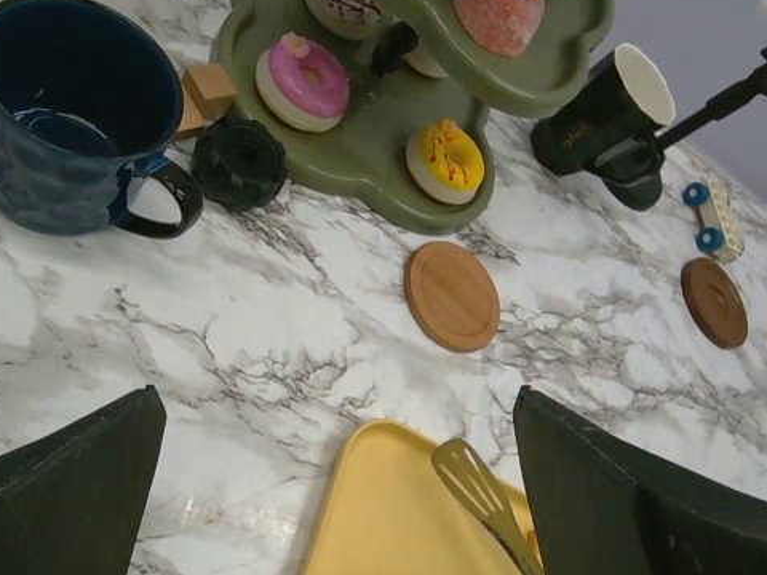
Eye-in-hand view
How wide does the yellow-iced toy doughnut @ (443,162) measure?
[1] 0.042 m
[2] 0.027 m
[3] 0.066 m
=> 3
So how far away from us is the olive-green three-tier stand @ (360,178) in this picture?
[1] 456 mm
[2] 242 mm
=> 1
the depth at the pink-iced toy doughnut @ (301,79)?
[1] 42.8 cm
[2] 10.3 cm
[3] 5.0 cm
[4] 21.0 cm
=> 1
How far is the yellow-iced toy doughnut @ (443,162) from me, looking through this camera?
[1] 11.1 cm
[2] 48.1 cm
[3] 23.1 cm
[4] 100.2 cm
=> 2
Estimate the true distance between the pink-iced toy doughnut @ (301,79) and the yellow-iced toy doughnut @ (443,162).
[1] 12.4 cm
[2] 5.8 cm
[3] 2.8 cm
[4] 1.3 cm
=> 1
